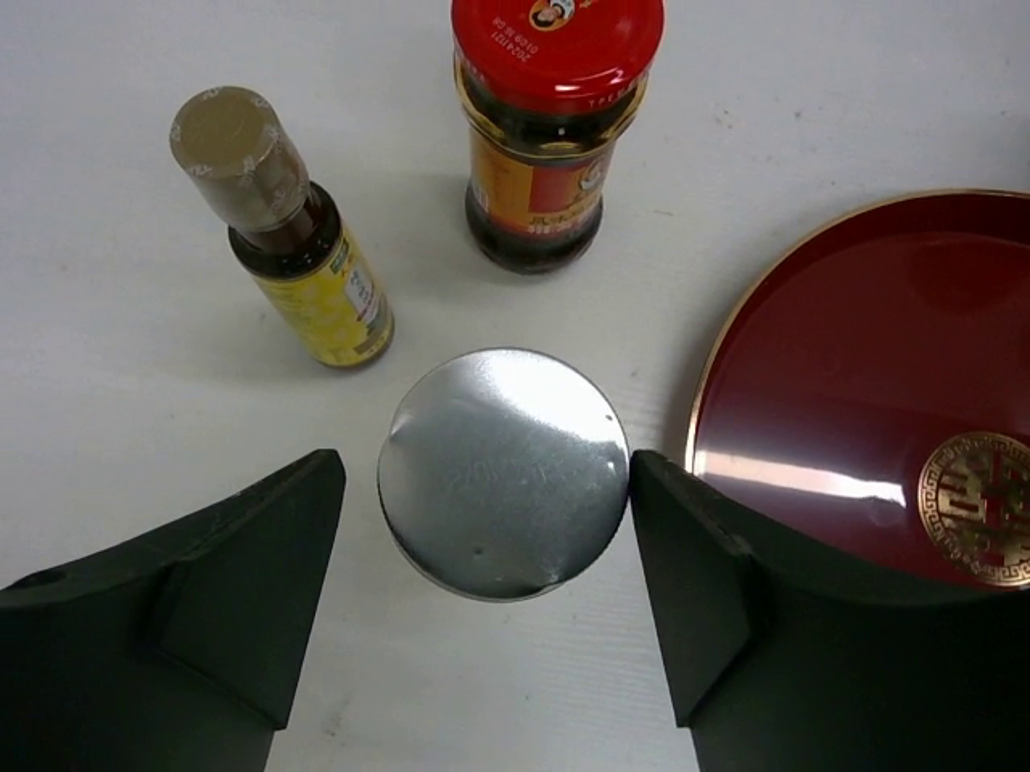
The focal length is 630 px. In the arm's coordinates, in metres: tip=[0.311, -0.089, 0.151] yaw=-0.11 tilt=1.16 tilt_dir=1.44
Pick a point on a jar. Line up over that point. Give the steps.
Jar: pixel (549, 71)
Spot straight below the gripper: (483, 464)
Error right in the image: about 0.019 m
Error up in the image: about 0.119 m
Image right, in the arm's axes = (cos(yaw), sin(yaw)) = (cos(-0.11), sin(-0.11)) = (0.994, -0.110)
Image up, in the arm's axes = (-sin(yaw), cos(yaw)) = (0.110, 0.994)
Move = error right * image right + error up * image up = 0.019 * (0.994, -0.110) + 0.119 * (0.110, 0.994) = (0.032, 0.116) m
New position = tip + move = (0.311, -0.089) + (0.032, 0.116) = (0.343, 0.027) m
Length of the move = sqrt(0.032^2 + 0.116^2) = 0.120 m
Lined up already (within 0.02 m)? 0.120 >= 0.02, so no
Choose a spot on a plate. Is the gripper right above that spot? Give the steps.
Plate: pixel (860, 414)
Spot straight below the gripper: (483, 464)
Error right in the image: about 0.181 m
Error up in the image: about 0.046 m
Image right, in the arm's axes = (cos(yaw), sin(yaw)) = (cos(-0.11), sin(-0.11)) = (0.994, -0.110)
Image up, in the arm's axes = (-sin(yaw), cos(yaw)) = (0.110, 0.994)
Move = error right * image right + error up * image up = 0.181 * (0.994, -0.110) + 0.046 * (0.110, 0.994) = (0.185, 0.026) m
New position = tip + move = (0.311, -0.089) + (0.185, 0.026) = (0.496, -0.063) m
Length of the move = sqrt(0.185^2 + 0.026^2) = 0.187 m
Lined up (within 0.02 m)? 0.187 >= 0.02, so no
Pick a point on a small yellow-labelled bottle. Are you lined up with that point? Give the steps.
Small yellow-labelled bottle: pixel (292, 240)
Spot straight below the gripper: (483, 464)
Error right in the image: about -0.058 m
Error up in the image: about 0.074 m
Image right, in the arm's axes = (cos(yaw), sin(yaw)) = (cos(-0.11), sin(-0.11)) = (0.994, -0.110)
Image up, in the arm's axes = (-sin(yaw), cos(yaw)) = (0.110, 0.994)
Move = error right * image right + error up * image up = -0.058 * (0.994, -0.110) + 0.074 * (0.110, 0.994) = (-0.050, 0.080) m
New position = tip + move = (0.311, -0.089) + (-0.050, 0.080) = (0.261, -0.009) m
Length of the move = sqrt((-0.050)^2 + 0.080^2) = 0.094 m
Lined up (within 0.02 m)? 0.094 >= 0.02, so no
